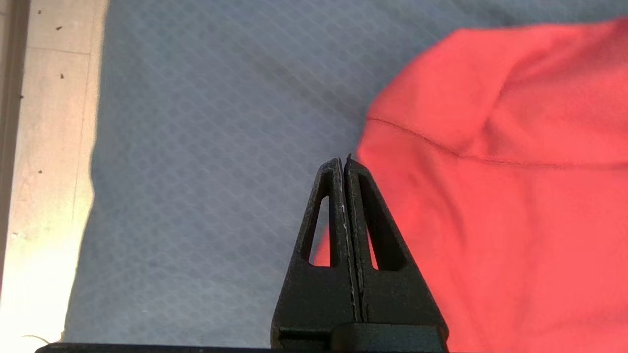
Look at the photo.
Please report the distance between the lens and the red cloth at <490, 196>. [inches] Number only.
6.2
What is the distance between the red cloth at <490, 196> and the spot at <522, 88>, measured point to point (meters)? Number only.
0.053
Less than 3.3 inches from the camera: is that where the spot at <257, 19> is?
No.
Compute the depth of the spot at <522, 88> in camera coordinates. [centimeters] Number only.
15.0
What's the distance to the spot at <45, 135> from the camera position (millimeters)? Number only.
822
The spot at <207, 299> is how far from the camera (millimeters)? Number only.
179
